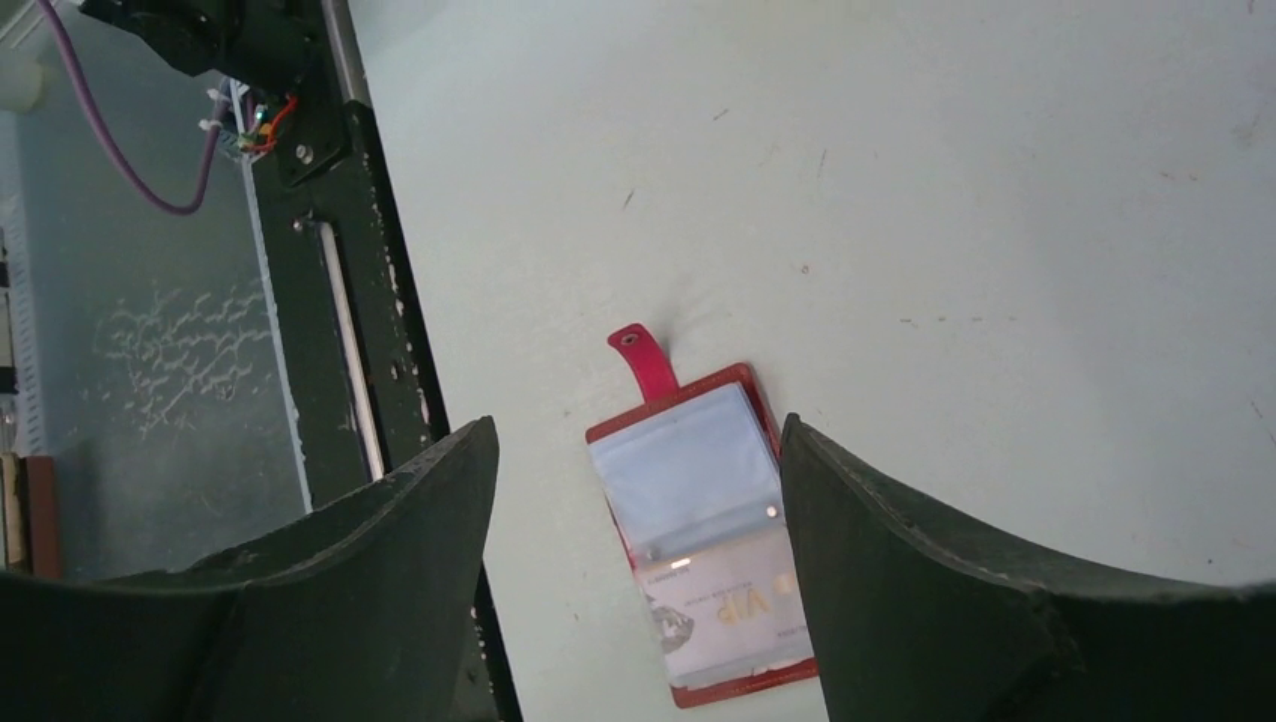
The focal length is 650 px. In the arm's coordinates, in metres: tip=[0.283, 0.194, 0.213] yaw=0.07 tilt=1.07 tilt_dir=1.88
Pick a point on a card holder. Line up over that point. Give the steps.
Card holder: pixel (683, 455)
Where the gripper would land: (798, 440)
Offset right in the image ~ -0.058 m
Offset up in the image ~ -0.007 m
Image right, in the arm's axes = (cos(yaw), sin(yaw)) = (cos(0.07), sin(0.07)) = (0.998, 0.070)
Image up, in the arm's axes = (-sin(yaw), cos(yaw)) = (-0.070, 0.998)
Move = offset right * image right + offset up * image up = -0.058 * (0.998, 0.070) + (-0.007) * (-0.070, 0.998) = (-0.057, -0.011) m
New position = tip + move = (0.283, 0.194) + (-0.057, -0.011) = (0.226, 0.183) m
Length of the move = sqrt((-0.057)**2 + (-0.011)**2) = 0.058 m
Lined up before moving (within 0.02 m)? 0.058 >= 0.02, so no
